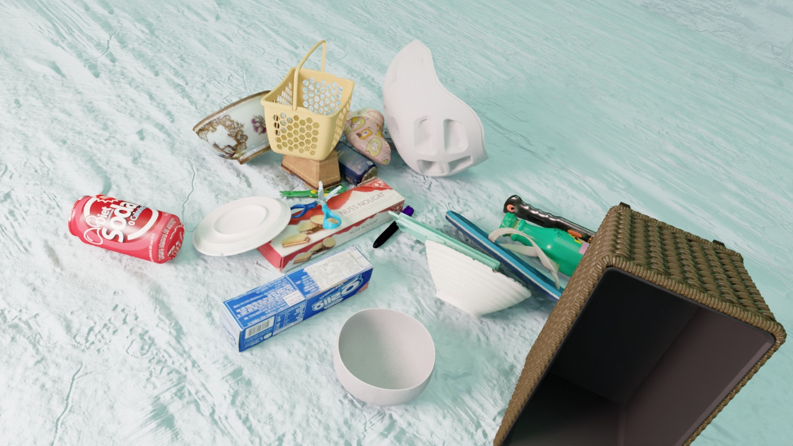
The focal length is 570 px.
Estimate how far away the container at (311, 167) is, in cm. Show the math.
Edge pixels: (281, 166), (338, 160)
Real span: about 10.5 cm
Apparent span = sqrt((338 - 281)^2 + (166 - 160)^2) = 57 px
Distance from the camera = focal length * real span / apparent span = 570 * 10.5 / 57 = 105.0 cm
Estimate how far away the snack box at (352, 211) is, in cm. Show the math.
Edge pixels: (263, 256), (396, 191)
Real span: about 24.9 cm
Apparent span = sqrt((396 - 263)^2 + (256 - 191)^2) = 148 px
Distance from the camera = focal length * real span / apparent span = 570 * 24.9 / 148 = 95.9 cm
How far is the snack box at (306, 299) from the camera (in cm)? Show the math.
Edge pixels: (226, 330), (367, 259)
Real span: about 22.4 cm
Apparent span = sqrt((367 - 226)^2 + (330 - 259)^2) = 158 px
Distance from the camera = focal length * real span / apparent span = 570 * 22.4 / 158 = 80.8 cm
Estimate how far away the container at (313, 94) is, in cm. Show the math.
Edge pixels: (349, 79), (277, 153)
Real span: about 18.0 cm
Apparent span = sqrt((349 - 277)^2 + (153 - 79)^2) = 103 px
Distance from the camera = focal length * real span / apparent span = 570 * 18.0 / 103 = 99.6 cm
